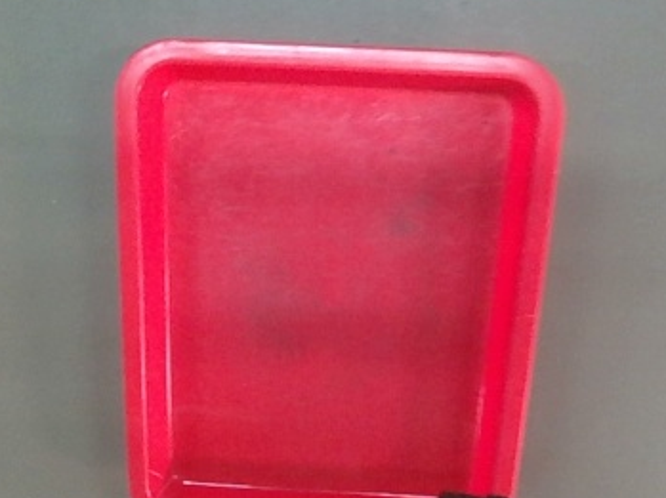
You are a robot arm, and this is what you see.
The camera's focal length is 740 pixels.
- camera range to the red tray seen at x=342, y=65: 0.44 m.
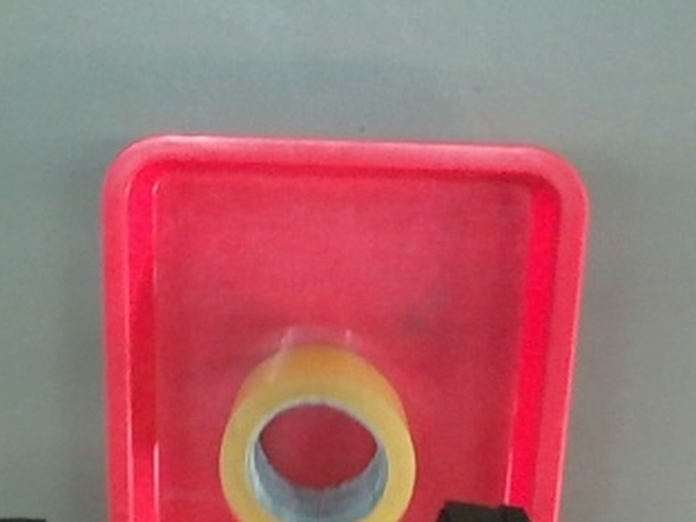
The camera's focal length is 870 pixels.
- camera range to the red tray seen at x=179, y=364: 0.52 m.
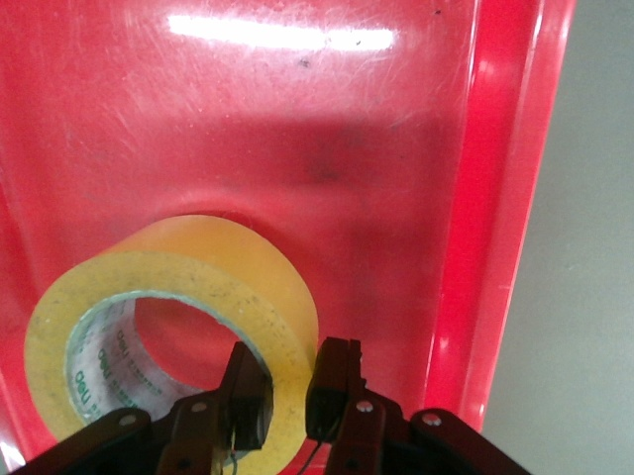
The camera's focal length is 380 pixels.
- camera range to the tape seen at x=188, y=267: 0.12 m.
